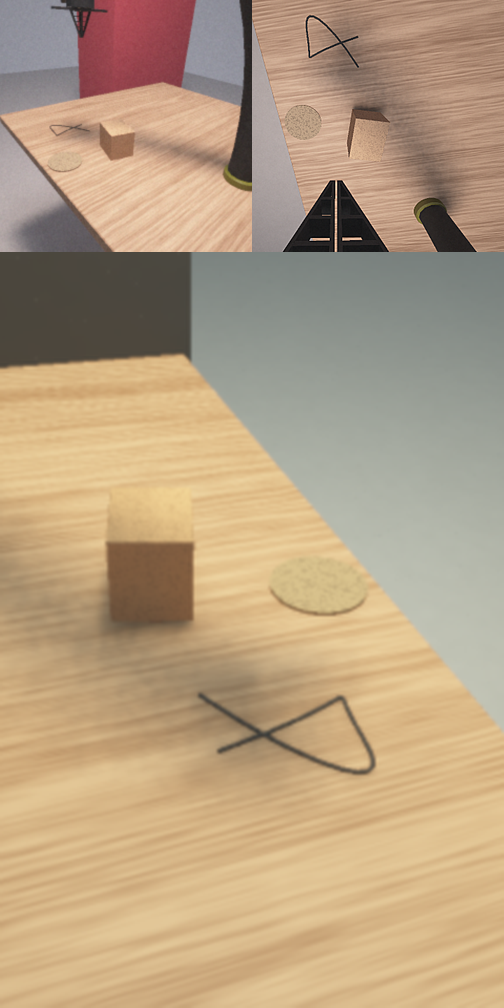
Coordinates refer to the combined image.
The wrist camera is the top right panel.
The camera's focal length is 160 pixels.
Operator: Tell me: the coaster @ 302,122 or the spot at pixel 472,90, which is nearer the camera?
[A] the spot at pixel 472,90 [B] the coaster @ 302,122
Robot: [B]
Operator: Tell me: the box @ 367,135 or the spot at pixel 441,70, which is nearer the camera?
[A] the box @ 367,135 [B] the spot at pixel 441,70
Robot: [A]
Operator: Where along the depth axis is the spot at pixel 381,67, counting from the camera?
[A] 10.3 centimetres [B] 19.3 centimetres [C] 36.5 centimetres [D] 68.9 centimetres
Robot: [C]
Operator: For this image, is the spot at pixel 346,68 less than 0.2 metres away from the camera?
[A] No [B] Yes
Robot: [A]
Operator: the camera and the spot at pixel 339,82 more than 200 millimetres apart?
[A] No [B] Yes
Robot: [B]
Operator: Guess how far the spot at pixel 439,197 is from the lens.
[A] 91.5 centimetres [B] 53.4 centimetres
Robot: [B]
